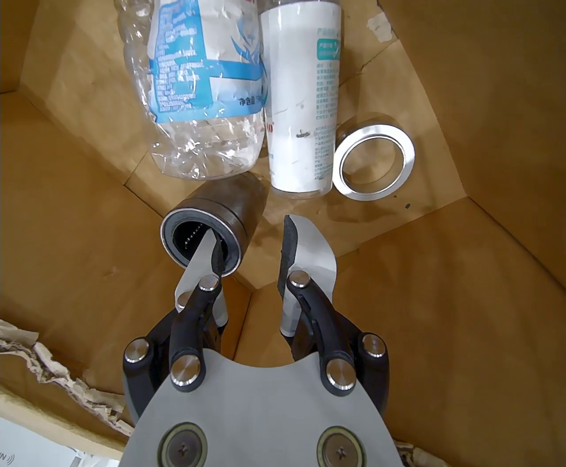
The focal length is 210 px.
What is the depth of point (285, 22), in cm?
8.4
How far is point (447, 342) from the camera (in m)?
0.097
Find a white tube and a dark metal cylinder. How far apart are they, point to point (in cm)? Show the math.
White tube: at (302, 101), depth ≈ 9.9 cm
Dark metal cylinder: at (230, 204), depth ≈ 12.7 cm
Gap in the image plane ≈ 6.1 cm
Depth gap = 12.7 - 9.9 = 2.8 cm
Straight-line distance = √(gap in the image plane² + depth gap²) = √(6.1² + 2.8²) = 6.7 cm
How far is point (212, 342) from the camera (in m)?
0.072
